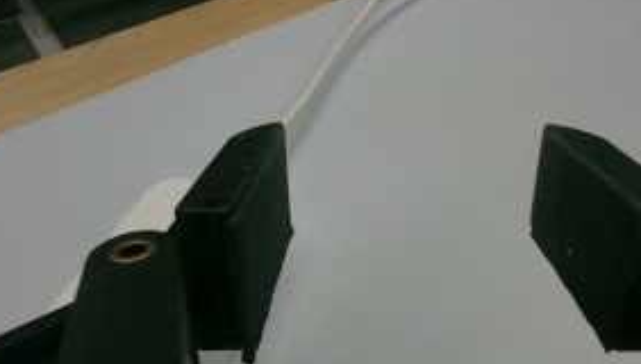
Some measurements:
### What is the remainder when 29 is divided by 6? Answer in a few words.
The remainder is 5

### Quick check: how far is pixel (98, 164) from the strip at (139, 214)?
Approximately 3.3 inches

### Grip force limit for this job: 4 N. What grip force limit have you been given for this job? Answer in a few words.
4 N

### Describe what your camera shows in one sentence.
Two black gripper fingers reach over a pale, smooth surface with a white cable and a partly hidden white object on it, and a wood-coloured edge runs across the top left.

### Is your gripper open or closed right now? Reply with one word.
Open

